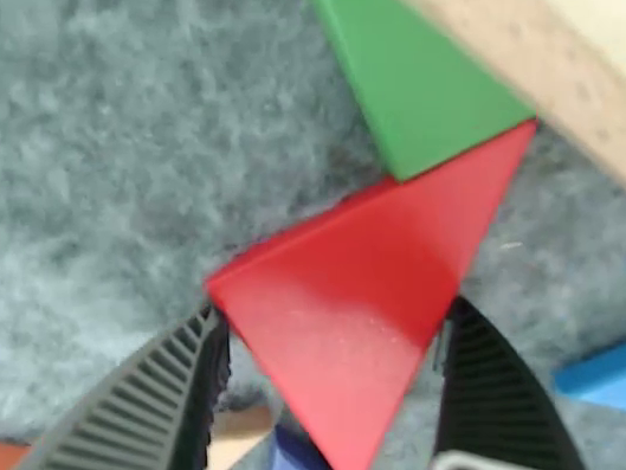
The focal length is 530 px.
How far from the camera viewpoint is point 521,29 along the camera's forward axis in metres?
0.08

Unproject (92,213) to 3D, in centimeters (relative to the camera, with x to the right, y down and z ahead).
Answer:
(-4.3, -0.4, 10.4)

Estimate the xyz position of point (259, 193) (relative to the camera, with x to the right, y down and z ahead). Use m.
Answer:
(-0.010, -0.008, 0.105)

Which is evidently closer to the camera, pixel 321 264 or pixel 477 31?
pixel 477 31

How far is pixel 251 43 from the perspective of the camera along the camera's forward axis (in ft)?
0.30

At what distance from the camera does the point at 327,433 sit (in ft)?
0.40

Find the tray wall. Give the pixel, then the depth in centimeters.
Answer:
(539,70), 8.5 centimeters

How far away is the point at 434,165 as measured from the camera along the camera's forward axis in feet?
0.32

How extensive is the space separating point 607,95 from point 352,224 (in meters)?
0.05

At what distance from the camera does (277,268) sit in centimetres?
10.3

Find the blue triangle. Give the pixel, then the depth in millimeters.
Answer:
(620,373), 119 millimeters

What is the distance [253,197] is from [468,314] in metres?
0.05

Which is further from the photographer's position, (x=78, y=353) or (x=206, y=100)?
(x=78, y=353)

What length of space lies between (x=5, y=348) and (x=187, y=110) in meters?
0.07

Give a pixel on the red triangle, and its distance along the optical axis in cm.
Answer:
(362, 301), 10.7 cm

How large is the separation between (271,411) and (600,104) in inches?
3.68

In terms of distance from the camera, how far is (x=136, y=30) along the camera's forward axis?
9.1 centimetres

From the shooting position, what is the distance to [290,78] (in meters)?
0.10

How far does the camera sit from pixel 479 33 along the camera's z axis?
3.21 inches

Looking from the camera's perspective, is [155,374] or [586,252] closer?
[155,374]
